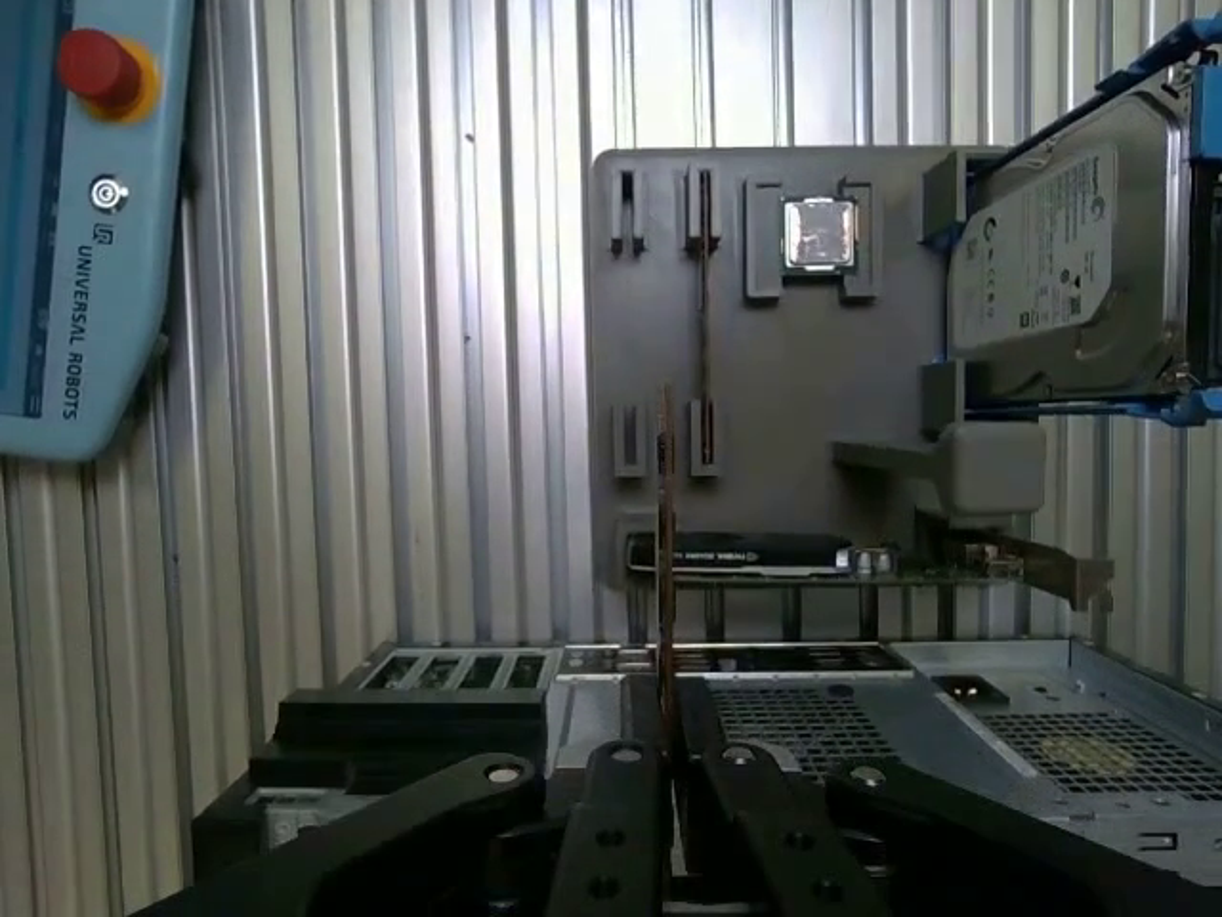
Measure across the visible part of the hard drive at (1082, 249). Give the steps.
Real size ≈ 9.9 cm
Endpoints: (1076, 120), (1089, 399)
Size in the image = sqrt((1089 - 1076)^2 + (399 - 120)^2) = 279 px
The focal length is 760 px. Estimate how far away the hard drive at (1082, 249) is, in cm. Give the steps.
Distance from the camera = focal length * real size / size in the image = 760 * 9.9 / 279 = 27.0 cm
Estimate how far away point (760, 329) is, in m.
0.367
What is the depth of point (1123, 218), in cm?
24.2
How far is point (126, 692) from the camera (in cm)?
38.5
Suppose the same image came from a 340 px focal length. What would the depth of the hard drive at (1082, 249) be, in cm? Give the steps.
Distance from the camera = focal length * real size / size in the image = 340 * 9.9 / 279 = 12.1 cm
